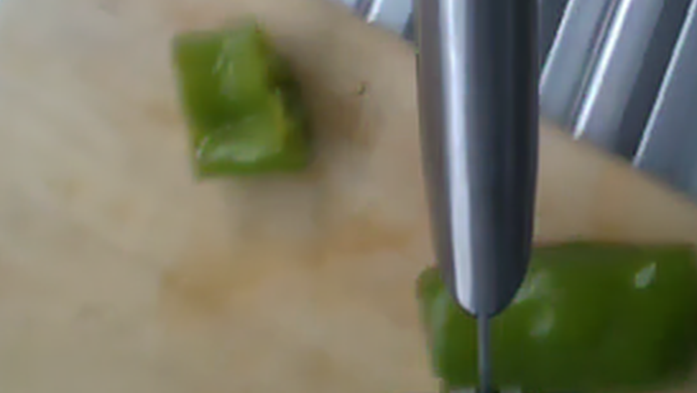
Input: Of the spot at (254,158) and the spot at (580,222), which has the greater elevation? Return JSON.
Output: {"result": "spot at (254,158)"}
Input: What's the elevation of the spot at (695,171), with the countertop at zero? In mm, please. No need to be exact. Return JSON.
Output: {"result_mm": 0}
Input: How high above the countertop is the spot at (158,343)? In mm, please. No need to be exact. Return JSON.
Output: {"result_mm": 17}
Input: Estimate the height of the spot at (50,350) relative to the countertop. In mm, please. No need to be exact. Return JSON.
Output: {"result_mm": 17}
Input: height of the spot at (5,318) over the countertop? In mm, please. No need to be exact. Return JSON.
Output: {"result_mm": 17}
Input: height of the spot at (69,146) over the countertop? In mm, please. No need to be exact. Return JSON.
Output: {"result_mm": 18}
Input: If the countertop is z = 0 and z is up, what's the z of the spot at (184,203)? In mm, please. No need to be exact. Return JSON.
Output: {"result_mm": 18}
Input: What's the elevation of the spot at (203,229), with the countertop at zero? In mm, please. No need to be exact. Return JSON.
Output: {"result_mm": 18}
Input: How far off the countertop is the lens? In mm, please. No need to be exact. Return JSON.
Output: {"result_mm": 385}
